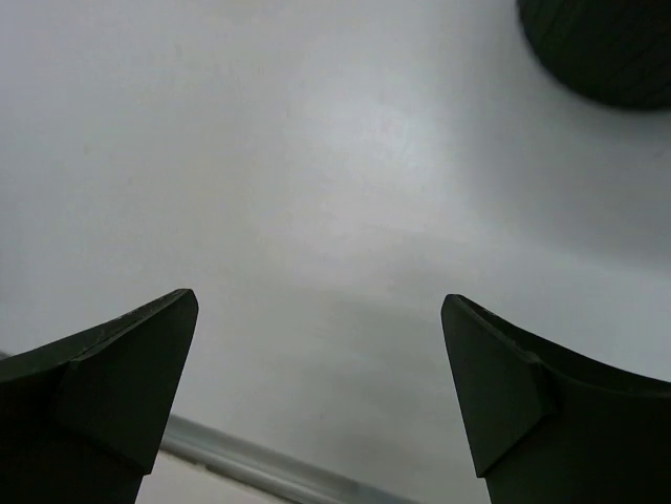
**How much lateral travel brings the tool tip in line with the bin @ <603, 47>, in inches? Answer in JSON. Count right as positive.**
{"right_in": 6.5}

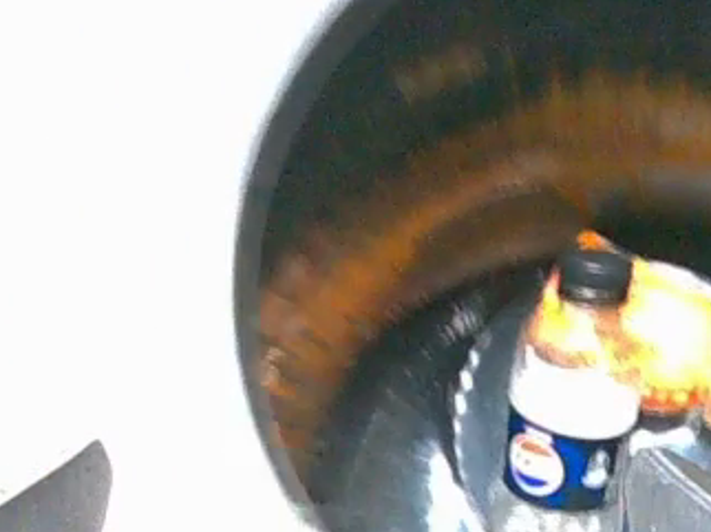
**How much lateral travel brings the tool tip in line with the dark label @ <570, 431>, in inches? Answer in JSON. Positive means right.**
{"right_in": 3.0}

